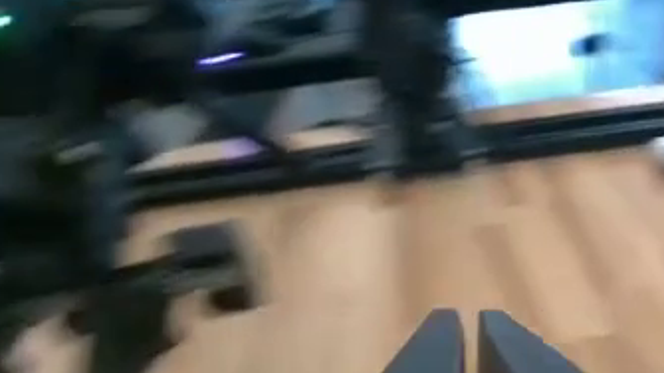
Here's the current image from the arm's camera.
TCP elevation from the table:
24.0 cm
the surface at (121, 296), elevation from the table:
16.7 cm
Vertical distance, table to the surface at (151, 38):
24.1 cm
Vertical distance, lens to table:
31.2 cm
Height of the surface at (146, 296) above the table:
16.2 cm
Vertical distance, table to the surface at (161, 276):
16.9 cm
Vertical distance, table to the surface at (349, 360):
0.0 cm
